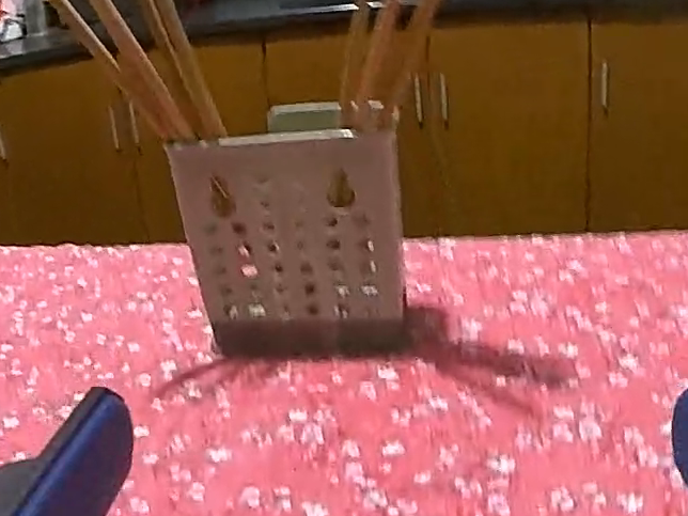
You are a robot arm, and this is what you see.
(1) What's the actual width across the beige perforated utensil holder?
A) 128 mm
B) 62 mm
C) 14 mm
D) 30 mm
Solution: A)
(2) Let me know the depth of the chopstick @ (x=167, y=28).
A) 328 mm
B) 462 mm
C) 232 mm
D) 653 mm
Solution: A)
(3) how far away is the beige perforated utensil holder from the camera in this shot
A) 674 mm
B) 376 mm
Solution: B)
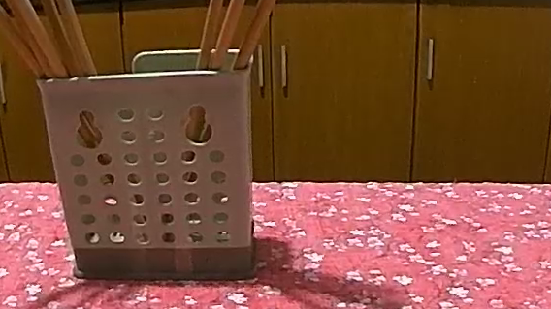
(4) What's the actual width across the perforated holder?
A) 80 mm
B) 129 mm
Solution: B)
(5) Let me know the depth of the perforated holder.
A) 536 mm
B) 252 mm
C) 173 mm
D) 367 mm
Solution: D)
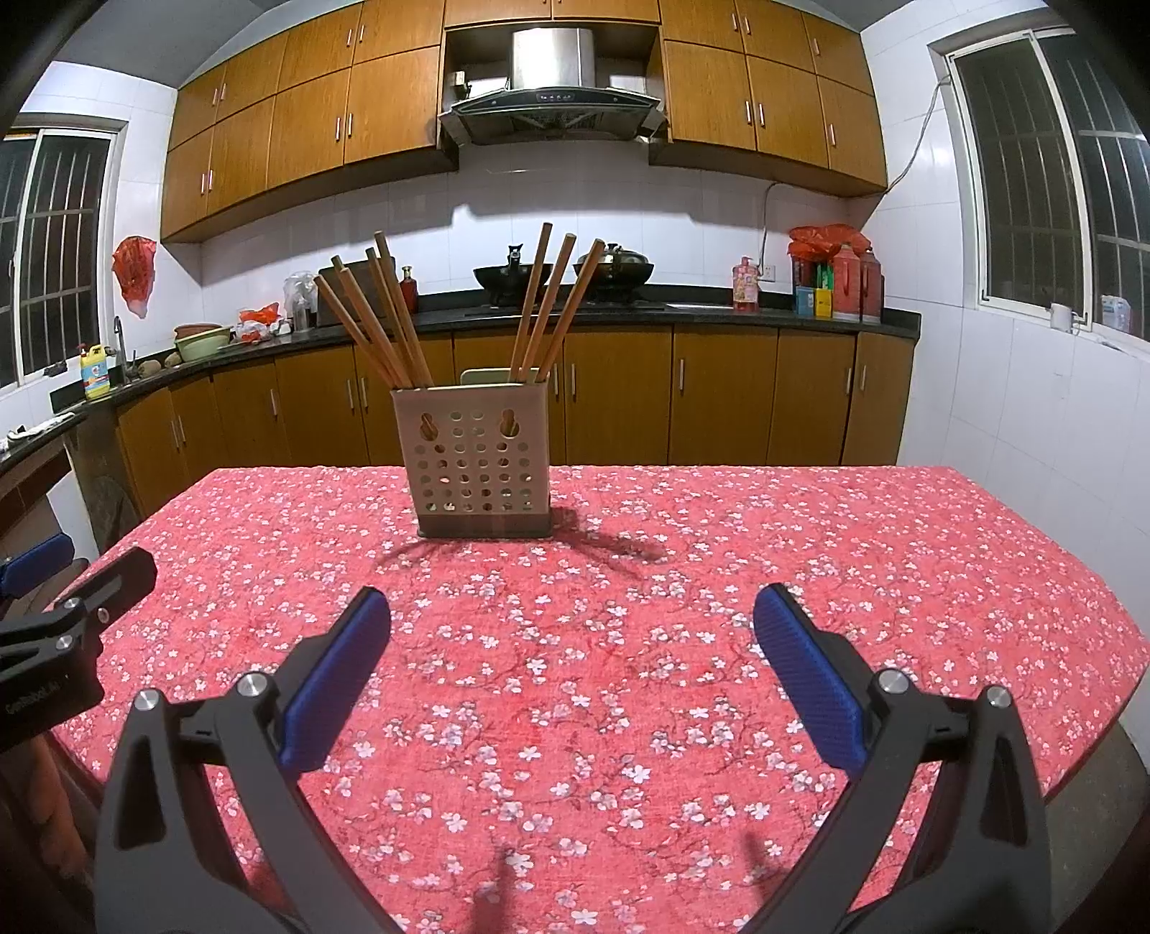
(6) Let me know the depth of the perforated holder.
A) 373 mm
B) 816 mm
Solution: A)
